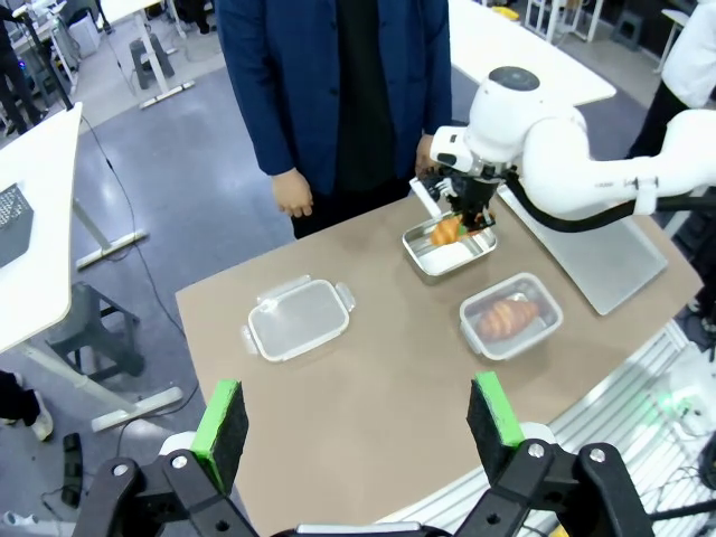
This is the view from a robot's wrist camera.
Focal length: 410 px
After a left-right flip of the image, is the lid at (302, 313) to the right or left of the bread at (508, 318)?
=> right
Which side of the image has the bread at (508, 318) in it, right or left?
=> right
